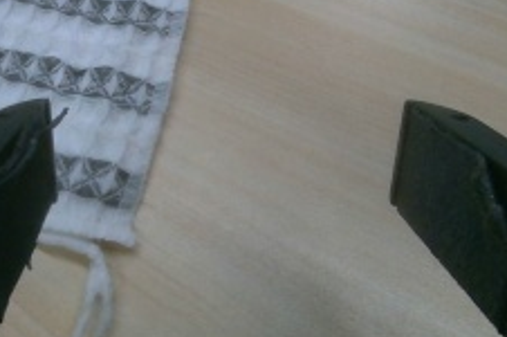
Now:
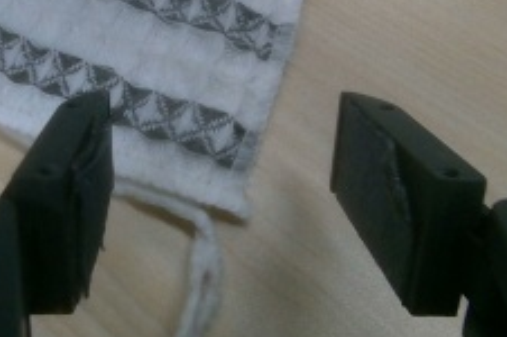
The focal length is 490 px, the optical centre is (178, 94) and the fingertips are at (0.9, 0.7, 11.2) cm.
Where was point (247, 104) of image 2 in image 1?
[130, 153]
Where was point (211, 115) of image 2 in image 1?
[98, 165]
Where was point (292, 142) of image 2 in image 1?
[172, 179]
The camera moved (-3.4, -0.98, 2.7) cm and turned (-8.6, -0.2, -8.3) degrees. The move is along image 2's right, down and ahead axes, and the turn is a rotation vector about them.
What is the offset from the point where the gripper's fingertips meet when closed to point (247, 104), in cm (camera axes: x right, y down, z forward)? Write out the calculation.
Match in image 1: (130, 153)
Lens distortion: small
Corrected for the turn = (130, 153) rotated by (8.6, 0.2, 8.3) degrees = (129, 72)
Shift in x = 129 − 247 = -118 px
Pixels from centre = 129 − 178 = -49 px
Depth = (focal length × move right − pixels from centre × move ahead) / shift = (490 × (-3.4) − (-49) × 2.7) / (-118) = (-1666 − (-132.3)) / (-118) = -1533.7 / (-118) = 13.0 cm
Right of the camera = (x − centre x) × depth / focal length = (247 − 178) × 13.0 / 490 = 1.8 cm
Down from the camera = (y − centre y) × depth / focal length = (104 − 94) × 13.0 / 490 = 0.3 cm
From the fingertips = (right, down, depth) − fingertips = (1.8, 0.3, 13.0) − (0.9, 0.7, 11.2) = (0.9, -0.4, 1.8) cm
Would closing now pinch that exact spot? no
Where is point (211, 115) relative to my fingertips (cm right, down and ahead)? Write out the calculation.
Match in image 1: (98, 165)
Lens distortion: small
Corrected for the turn = (98, 165) rotated by (8.6, 0.2, 8.3) degrees = (96, 79)
Shift in x = 96 − 211 = -115 px
Pixels from centre = 96 − 178 = -82 px
Depth = (focal length × move right − pixels from centre × move ahead) / shift = (490 × (-3.4) − (-82) × 2.7) / (-115) = (-1666 − (-221.4)) / (-115) = -1444.6 / (-115) = 12.6 cm
Right of the camera = (x − centre x) × depth / focal length = (211 − 178) × 12.6 / 490 = 0.8 cm
Down from the camera = (y − centre y) × depth / focal length = (115 − 94) × 12.6 / 490 = 0.5 cm
From the fingertips = (right, down, depth) − fingertips = (0.8, 0.5, 12.6) − (0.9, 0.7, 11.2) = (-0.1, -0.2, 1.4) cm
Would closing now pinch that exact spot? maybe
